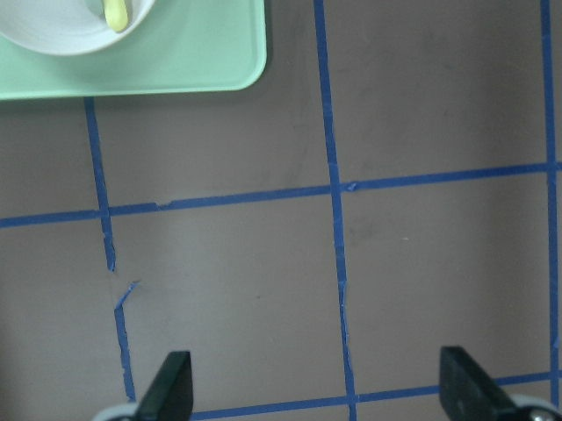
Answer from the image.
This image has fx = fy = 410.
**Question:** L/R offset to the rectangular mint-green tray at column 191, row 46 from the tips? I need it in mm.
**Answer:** Left by 106 mm.

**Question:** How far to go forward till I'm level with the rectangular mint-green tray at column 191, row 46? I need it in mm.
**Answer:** 272 mm.

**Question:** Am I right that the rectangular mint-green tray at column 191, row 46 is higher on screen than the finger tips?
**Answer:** Yes.

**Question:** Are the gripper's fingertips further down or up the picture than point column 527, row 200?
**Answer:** Down.

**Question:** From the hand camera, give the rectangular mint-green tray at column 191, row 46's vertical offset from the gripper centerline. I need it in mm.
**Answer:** Up by 198 mm.

